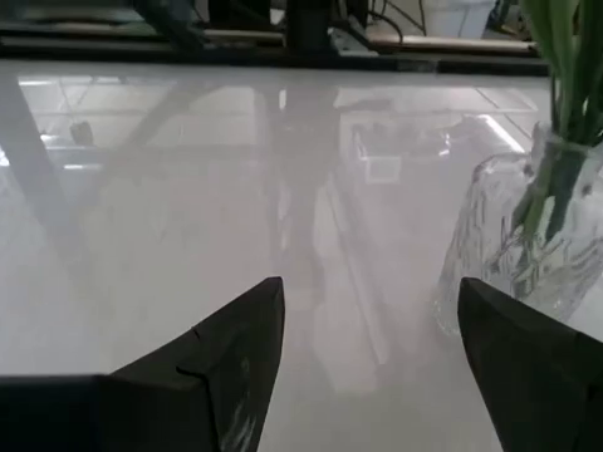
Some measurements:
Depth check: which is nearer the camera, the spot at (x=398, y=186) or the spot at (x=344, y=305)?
spot at (x=344, y=305)

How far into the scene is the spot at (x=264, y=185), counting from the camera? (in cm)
30.3

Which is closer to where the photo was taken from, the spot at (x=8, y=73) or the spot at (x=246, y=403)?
spot at (x=246, y=403)

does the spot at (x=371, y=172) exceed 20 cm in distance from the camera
Yes

